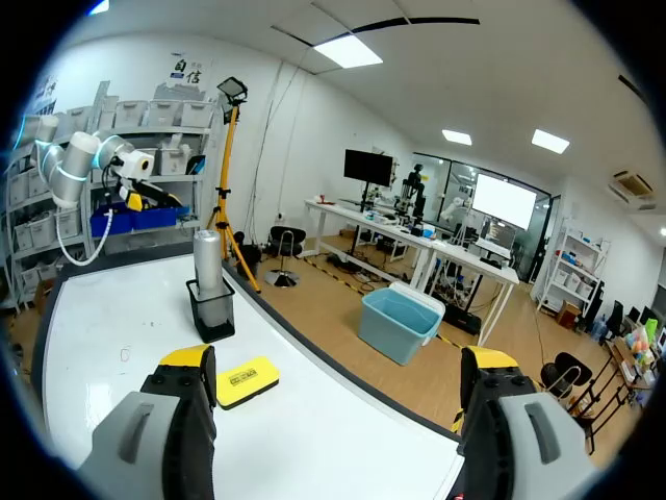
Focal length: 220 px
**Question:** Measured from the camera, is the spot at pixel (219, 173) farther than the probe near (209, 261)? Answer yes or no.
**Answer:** Yes.

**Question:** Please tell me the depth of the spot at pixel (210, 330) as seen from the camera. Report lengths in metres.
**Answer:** Roughly 0.340 m.

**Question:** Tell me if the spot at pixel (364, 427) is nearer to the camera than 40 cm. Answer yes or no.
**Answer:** Yes.

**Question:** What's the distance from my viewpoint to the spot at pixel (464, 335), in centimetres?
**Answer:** Roughly 177.5 cm.

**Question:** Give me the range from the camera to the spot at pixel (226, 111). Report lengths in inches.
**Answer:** Roughly 64.5 in.

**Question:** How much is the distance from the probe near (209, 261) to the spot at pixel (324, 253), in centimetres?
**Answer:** Roughly 285.7 cm.

